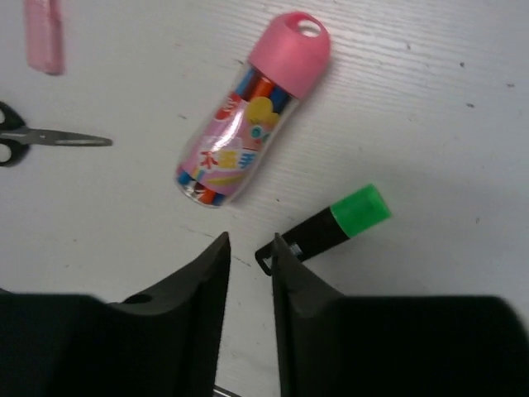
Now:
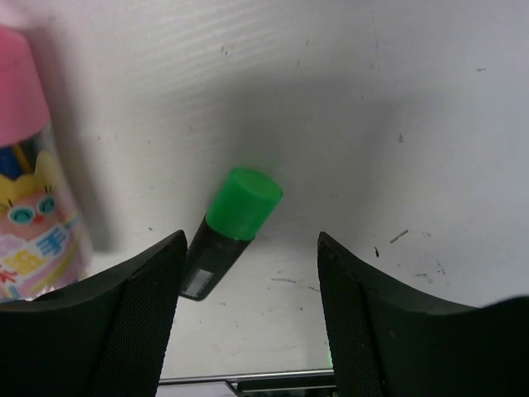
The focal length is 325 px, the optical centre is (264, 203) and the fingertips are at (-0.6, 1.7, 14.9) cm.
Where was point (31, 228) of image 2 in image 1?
[251, 143]
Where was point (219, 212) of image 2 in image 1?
[345, 201]
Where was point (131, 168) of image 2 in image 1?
[304, 153]
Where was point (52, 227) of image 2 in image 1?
[255, 151]
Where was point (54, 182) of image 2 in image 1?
[275, 129]
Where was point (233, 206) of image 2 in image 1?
[360, 202]
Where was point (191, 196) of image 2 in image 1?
[325, 189]
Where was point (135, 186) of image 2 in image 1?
[295, 166]
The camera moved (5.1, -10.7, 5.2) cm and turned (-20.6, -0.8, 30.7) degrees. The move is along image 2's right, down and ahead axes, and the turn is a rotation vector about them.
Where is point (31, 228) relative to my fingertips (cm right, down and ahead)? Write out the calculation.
Same point in image 1: (251, 143)
Lens distortion: small
With the camera's turn undone = (251, 143) rotated by (20.6, 0.8, -30.7) degrees = (188, 31)
Parallax in y = 31 - 228 = -197 px
Pixels from centre = 31 - 203 = -172 px
Depth = (focal length * move down - pixels from centre * move ahead) / parallax = (325 * (-10.7) - (-172) * 5.2) / (-197) = (-3477.5 - (-894.4)) / (-197) = -2583.1 / (-197) = 13.1 cm
Right of the camera = (x - centre x) * depth / focal length = (31 - 264) * 13.1 / 325 = -9.4 cm
Down from the camera = (y - centre y) * depth / focal length = (228 - 203) * 13.1 / 325 = 1.0 cm
From the fingertips = (right, down, depth) - fingertips = (-9.4, 1.0, 13.1) - (-0.6, 1.7, 14.9) = (-8.8, -0.7, -1.8) cm
If I closed now, would that point be between the fingertips? no
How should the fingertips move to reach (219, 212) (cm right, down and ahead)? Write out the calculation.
Same point in image 1: (345, 201)
Lens distortion: small
With the camera's turn undone = (345, 201) rotated by (20.6, 0.8, -30.7) degrees = (311, 36)
Parallax in y = 36 - 212 = -176 px
Pixels from centre = 36 - 203 = -167 px
Depth = (focal length * move down - pixels from centre * move ahead) / parallax = (325 * (-10.7) - (-167) * 5.2) / (-176) = (-3477.5 - (-868.4)) / (-176) = -2609.1 / (-176) = 14.8 cm
Right of the camera = (x - centre x) * depth / focal length = (219 - 264) * 14.8 / 325 = -2.0 cm
Down from the camera = (y - centre y) * depth / focal length = (212 - 203) * 14.8 / 325 = 0.4 cm
From the fingertips = (right, down, depth) - fingertips = (-2.0, 0.4, 14.8) - (-0.6, 1.7, 14.9) = (-1.4, -1.3, -0.1) cm
If I closed now, would that point be between the fingertips? maybe
